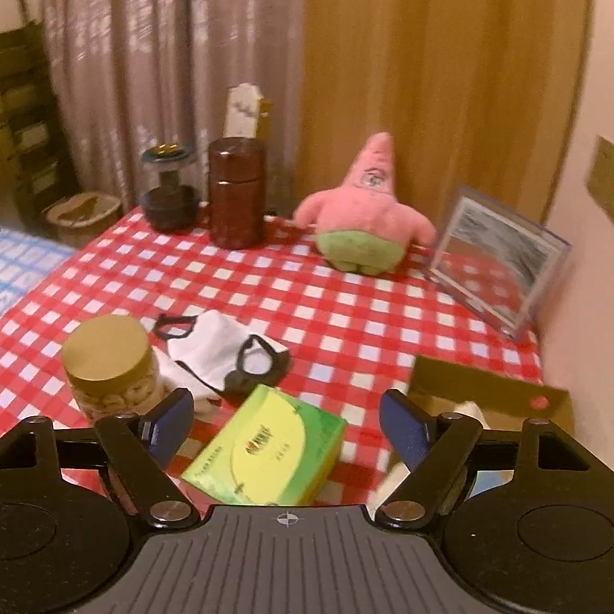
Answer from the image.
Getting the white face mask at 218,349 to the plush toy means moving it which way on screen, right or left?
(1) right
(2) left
1
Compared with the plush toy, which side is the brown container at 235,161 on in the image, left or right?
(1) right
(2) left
2
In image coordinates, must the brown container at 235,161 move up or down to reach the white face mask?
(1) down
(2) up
1
